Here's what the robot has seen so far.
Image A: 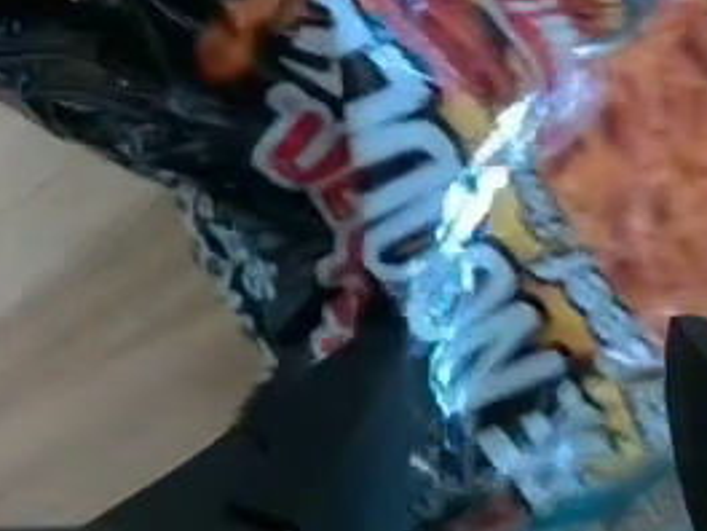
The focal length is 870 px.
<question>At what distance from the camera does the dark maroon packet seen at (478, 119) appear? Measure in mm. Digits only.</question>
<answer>106</answer>
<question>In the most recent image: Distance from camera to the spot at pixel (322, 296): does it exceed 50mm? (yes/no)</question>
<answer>Yes.</answer>
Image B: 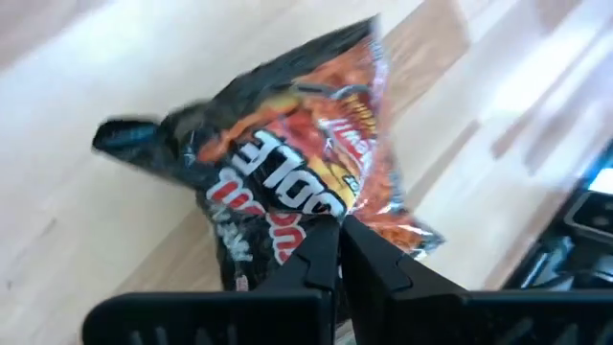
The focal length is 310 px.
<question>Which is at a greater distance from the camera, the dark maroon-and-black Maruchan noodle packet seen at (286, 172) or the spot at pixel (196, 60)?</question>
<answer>spot at pixel (196, 60)</answer>
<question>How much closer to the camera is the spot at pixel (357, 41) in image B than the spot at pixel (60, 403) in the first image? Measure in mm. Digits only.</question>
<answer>47</answer>
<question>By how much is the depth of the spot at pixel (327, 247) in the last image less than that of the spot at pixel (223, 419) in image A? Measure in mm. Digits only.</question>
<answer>107</answer>
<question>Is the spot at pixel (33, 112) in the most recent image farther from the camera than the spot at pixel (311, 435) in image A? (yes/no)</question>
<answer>Yes.</answer>
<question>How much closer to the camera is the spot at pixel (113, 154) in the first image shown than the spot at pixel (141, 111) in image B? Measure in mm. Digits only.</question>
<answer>26</answer>
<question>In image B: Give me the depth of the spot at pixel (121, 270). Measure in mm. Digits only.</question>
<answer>138</answer>
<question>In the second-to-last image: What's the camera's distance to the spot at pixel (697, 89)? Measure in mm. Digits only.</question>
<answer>123</answer>
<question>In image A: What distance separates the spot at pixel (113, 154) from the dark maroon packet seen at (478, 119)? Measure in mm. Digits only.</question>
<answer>44</answer>
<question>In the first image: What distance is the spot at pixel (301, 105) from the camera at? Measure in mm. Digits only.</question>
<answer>102</answer>
